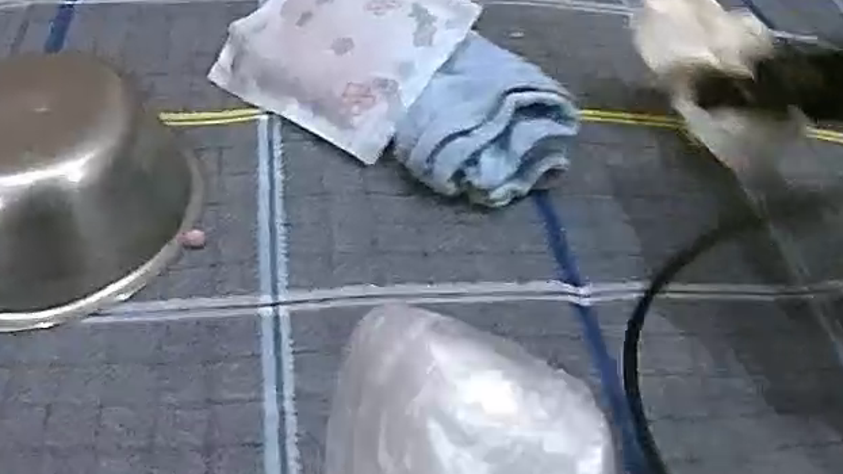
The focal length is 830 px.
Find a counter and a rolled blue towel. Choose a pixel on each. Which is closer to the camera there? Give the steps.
Counter: pixel (104, 473), depth ~ 21.7 cm
Rolled blue towel: pixel (497, 134), depth ~ 29.6 cm
Compare the depths: 21.7 < 29.6
Answer: counter
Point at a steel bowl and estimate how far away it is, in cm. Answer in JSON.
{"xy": [43, 202], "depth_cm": 24.3}
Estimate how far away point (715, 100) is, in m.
0.320
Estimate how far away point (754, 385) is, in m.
0.266
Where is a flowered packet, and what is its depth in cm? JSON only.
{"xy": [355, 46], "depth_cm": 32.2}
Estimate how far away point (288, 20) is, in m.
0.340
